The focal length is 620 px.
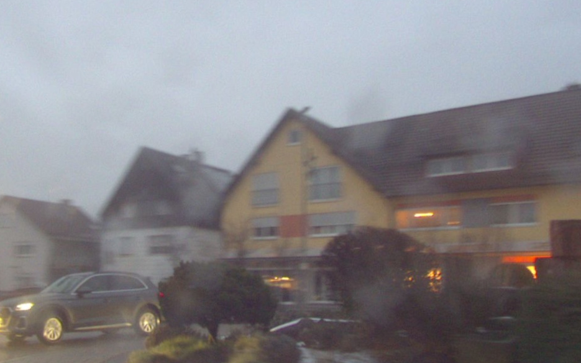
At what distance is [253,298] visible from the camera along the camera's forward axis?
7.87 metres

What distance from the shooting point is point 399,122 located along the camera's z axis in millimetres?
43614

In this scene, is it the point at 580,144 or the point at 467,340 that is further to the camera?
the point at 580,144

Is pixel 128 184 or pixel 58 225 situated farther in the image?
pixel 58 225

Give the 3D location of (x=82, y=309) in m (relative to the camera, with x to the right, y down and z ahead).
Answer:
(-4.82, 2.87, 13.71)

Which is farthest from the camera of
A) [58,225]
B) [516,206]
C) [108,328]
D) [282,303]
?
[58,225]

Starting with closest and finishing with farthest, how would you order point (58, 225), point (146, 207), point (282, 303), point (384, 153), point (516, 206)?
point (282, 303) < point (516, 206) < point (384, 153) < point (146, 207) < point (58, 225)

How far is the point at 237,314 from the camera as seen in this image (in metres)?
7.75

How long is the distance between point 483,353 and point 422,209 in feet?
100

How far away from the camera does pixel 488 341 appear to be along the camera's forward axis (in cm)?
636

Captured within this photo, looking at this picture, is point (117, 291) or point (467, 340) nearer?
point (467, 340)

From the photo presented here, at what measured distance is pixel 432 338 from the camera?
6244 mm

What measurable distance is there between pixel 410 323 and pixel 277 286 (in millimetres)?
1941

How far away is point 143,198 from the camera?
47.3 m

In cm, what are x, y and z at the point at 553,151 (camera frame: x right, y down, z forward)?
(1285, -128, 3495)

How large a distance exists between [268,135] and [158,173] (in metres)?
10.8

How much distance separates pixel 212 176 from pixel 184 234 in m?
11.0

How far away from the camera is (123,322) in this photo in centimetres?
1452

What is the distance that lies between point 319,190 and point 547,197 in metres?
12.2

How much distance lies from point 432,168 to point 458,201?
2570 mm

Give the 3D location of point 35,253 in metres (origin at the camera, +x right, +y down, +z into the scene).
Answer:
(-22.03, 5.87, 50.80)

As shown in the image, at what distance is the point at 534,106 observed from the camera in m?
39.7

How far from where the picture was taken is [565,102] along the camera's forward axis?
38785 mm
